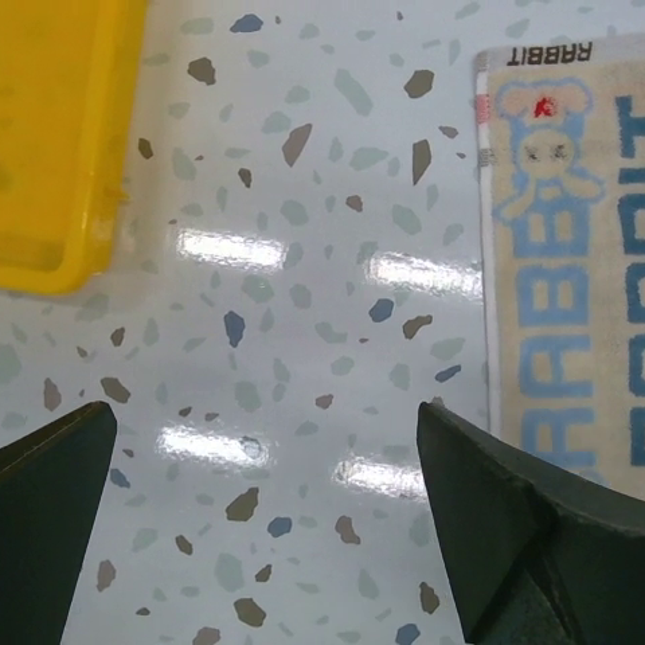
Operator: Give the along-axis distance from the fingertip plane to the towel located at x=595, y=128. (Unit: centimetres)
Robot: approximately 20.2 centimetres
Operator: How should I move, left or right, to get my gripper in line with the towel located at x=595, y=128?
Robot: right
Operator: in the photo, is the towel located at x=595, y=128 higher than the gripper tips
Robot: yes
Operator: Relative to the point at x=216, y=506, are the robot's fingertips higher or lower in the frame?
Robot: higher
